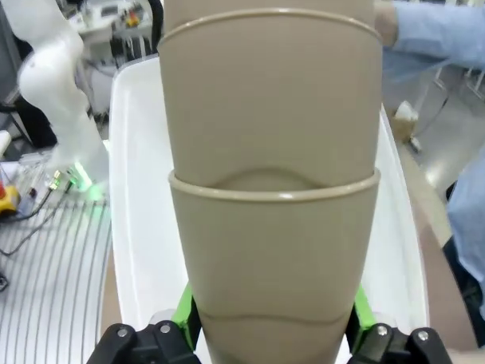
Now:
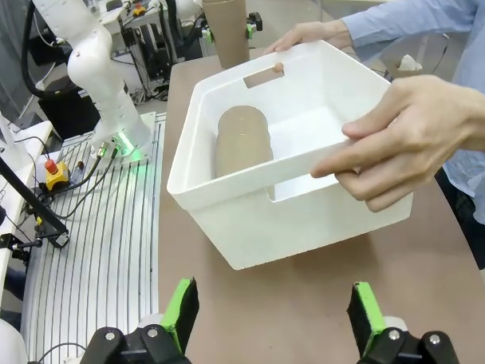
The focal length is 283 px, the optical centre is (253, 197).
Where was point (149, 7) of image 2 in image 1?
[143, 19]
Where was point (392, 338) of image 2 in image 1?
on the gripper
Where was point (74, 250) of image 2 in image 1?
[13, 297]
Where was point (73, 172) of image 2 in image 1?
[23, 199]
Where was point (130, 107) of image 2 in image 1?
[92, 134]
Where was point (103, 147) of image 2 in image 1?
[56, 177]
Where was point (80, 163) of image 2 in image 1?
[32, 190]
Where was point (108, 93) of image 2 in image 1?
[66, 115]
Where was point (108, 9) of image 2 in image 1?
[103, 15]
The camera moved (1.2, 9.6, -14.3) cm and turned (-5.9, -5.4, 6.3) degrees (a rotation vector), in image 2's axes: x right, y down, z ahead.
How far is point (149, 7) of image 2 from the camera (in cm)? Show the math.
In image 1: (143, 19)
Lens distortion: too large to triangulate
Depth by eye ≈ 194.2 cm
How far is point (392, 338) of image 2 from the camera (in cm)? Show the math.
In image 1: it moves with the camera, so can't triangulate
Depth by eye ≈ 9.1 cm
